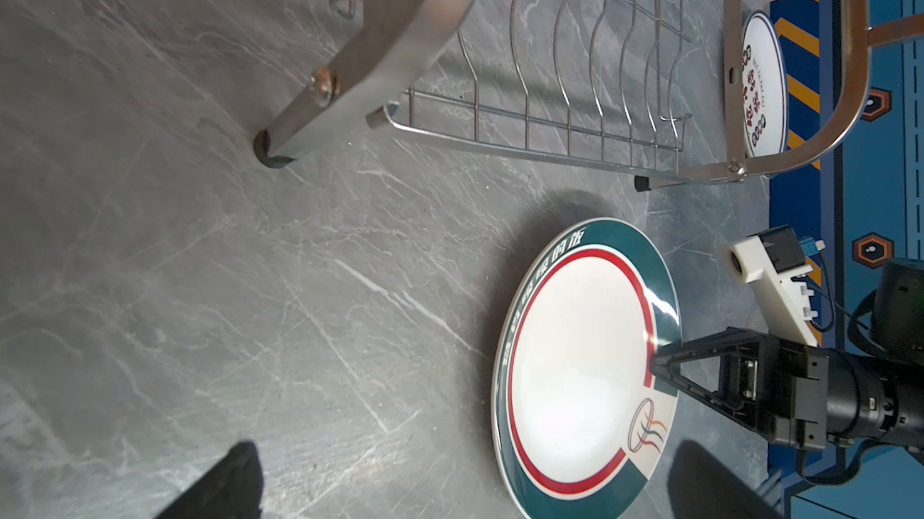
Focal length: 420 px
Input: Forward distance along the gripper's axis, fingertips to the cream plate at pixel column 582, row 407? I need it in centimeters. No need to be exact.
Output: 16 centimeters.
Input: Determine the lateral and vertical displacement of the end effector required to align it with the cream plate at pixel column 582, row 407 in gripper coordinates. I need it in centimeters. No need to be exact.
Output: Right 9 centimeters / down 17 centimeters.
